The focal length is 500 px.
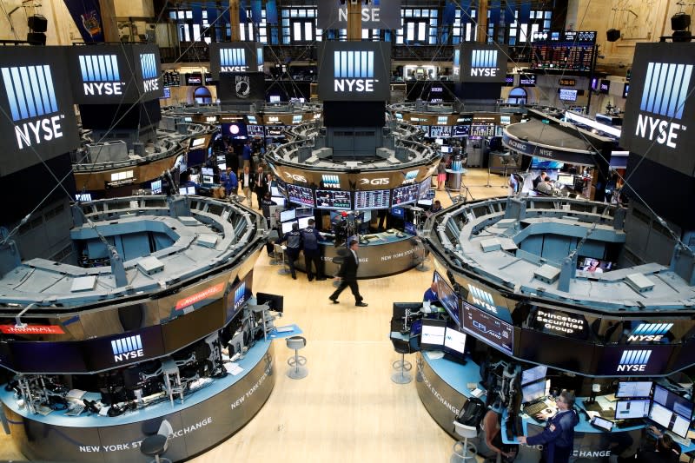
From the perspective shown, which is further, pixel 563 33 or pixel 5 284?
pixel 563 33

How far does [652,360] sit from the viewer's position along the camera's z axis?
6.60 metres

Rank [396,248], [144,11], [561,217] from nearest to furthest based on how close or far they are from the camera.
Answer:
1. [561,217]
2. [396,248]
3. [144,11]

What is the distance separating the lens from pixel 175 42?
4025 cm

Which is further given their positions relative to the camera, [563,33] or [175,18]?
[175,18]

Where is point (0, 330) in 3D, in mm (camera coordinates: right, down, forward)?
(-4567, 1303, 6551)

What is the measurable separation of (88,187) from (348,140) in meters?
7.90

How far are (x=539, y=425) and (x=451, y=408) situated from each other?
59.0 inches

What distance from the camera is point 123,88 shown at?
1513 cm

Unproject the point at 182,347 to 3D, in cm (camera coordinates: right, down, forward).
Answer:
(-252, 178, 761)

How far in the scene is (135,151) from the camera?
53.1ft

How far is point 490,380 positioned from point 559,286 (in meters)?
1.77

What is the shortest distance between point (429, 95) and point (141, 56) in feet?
79.7

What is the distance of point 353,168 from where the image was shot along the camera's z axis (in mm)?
13367

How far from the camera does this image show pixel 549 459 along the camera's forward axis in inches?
260

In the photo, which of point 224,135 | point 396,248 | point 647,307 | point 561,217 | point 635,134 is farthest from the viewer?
point 224,135

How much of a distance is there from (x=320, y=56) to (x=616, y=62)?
819 inches

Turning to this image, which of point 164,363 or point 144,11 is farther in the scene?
point 144,11

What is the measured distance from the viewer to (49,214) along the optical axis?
8953 millimetres

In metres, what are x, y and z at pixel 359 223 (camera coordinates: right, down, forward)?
(0.35, -0.23, 14.78)

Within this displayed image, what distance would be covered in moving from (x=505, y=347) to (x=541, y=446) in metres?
1.45

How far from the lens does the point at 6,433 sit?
7750 mm

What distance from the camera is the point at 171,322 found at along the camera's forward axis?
7.21m
